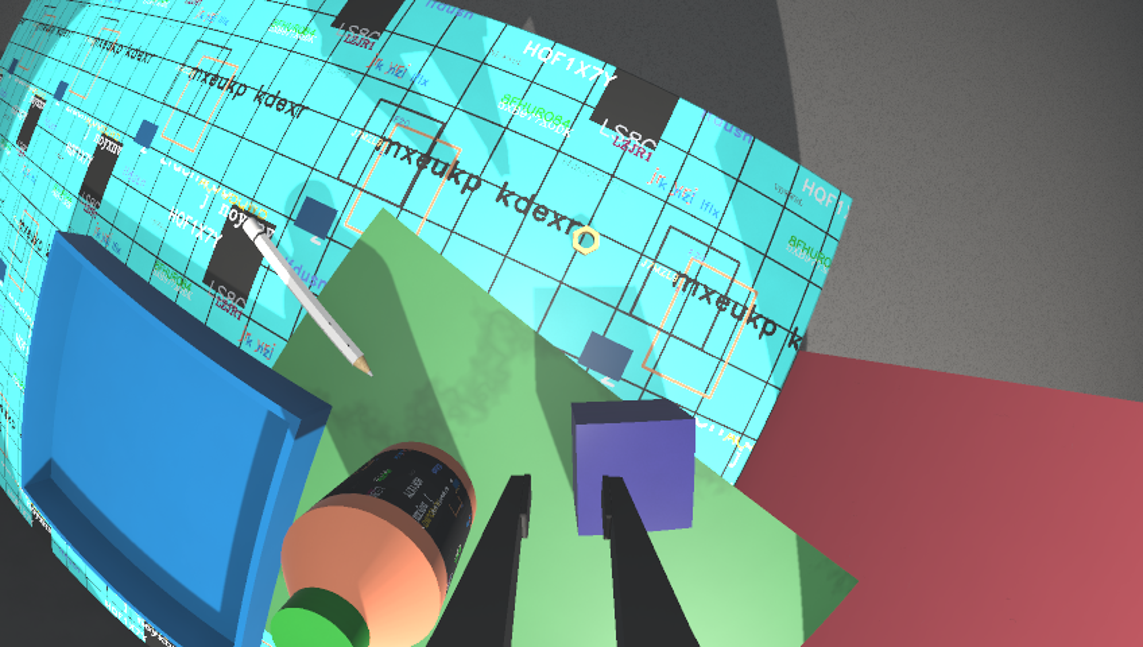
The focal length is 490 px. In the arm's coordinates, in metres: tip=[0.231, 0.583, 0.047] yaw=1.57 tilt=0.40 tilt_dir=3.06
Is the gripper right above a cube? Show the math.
Cube: pixel (635, 454)
Spot straight below the gripper: (560, 413)
Offset right in the picture ≈ 0.030 m
Offset up in the picture ≈ -0.007 m
Picture right, in the arm's axes = (cos(yaw), sin(yaw)) = (cos(1.57), sin(1.57)) = (0.001, 1.000)
Picture up, in the arm's axes = (-sin(yaw), cos(yaw)) = (-1.000, 0.001)
Move = offset right × picture right + offset up × picture up = 0.030 × (0.001, 1.000) + (-0.007) × (-1.000, 0.001) = (0.007, 0.030) m
New position = tip + move = (0.231, 0.583) + (0.007, 0.030) = (0.238, 0.613) m
Length of the move = √(0.007² + 0.030²) = 0.031 m
Lined up (within 0.02 m)? 0.031 ≥ 0.02, so no
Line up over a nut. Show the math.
Nut: pixel (589, 232)
Spot straight below the gripper: (560, 413)
Offset right in the picture ≈ 0.013 m
Offset up in the picture ≈ 0.092 m
Picture right, in the arm's axes = (cos(yaw), sin(yaw)) = (cos(1.57), sin(1.57)) = (0.001, 1.000)
Picture up, in the arm's axes = (-sin(yaw), cos(yaw)) = (-1.000, 0.001)
Move = offset right × picture right + offset up × picture up = 0.013 × (0.001, 1.000) + 0.092 × (-1.000, 0.001) = (-0.092, 0.013) m
New position = tip + move = (0.231, 0.583) + (-0.092, 0.013) = (0.139, 0.596) m
Length of the move = √((-0.092)² + 0.013²) = 0.093 m
Lined up to begin with (within 0.02 m)? 0.093 ≥ 0.02, so no
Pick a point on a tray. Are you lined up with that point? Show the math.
Tray: pixel (161, 449)
Spot straight below the gripper: (560, 413)
Offset right in the picture ≈ -0.265 m
Offset up in the picture ≈ -0.041 m
Picture right, in the arm's axes = (cos(yaw), sin(yaw)) = (cos(1.57), sin(1.57)) = (0.001, 1.000)
Picture up, in the arm's axes = (-sin(yaw), cos(yaw)) = (-1.000, 0.001)
Move = offset right × picture right + offset up × picture up = -0.265 × (0.001, 1.000) + (-0.041) × (-1.000, 0.001) = (0.041, -0.265) m
New position = tip + move = (0.231, 0.583) + (0.041, -0.265) = (0.272, 0.318) m
Length of the move = √(0.041² + (-0.265)²) = 0.268 m
Lined up (within 0.02 m)? 0.268 ≥ 0.02, so no
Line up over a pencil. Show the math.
Pencil: pixel (306, 297)
Spot straight below the gripper: (560, 413)
Offset right in the picture ≈ -0.136 m
Offset up in the picture ≈ 0.058 m
Picture right, in the arm's axes = (cos(yaw), sin(yaw)) = (cos(1.57), sin(1.57)) = (0.001, 1.000)
Picture up, in the arm's axes = (-sin(yaw), cos(yaw)) = (-1.000, 0.001)
Move = offset right × picture right + offset up × picture up = -0.136 × (0.001, 1.000) + 0.058 × (-1.000, 0.001) = (-0.058, -0.136) m
New position = tip + move = (0.231, 0.583) + (-0.058, -0.136) = (0.173, 0.447) m
Length of the move = √((-0.058)² + (-0.136)²) = 0.148 m
Lined up to begin with (within 0.02 m)? 0.148 ≥ 0.02, so no
